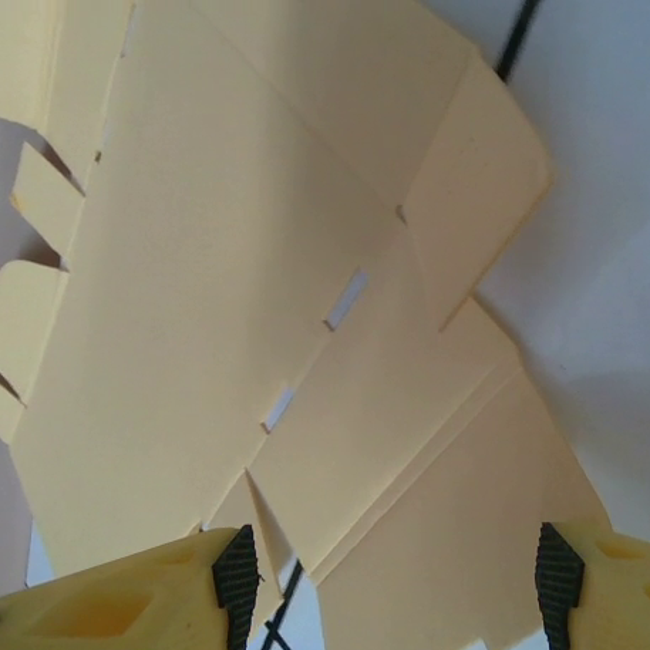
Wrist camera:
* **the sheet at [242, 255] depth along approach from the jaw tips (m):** 0.100
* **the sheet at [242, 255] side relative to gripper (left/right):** left
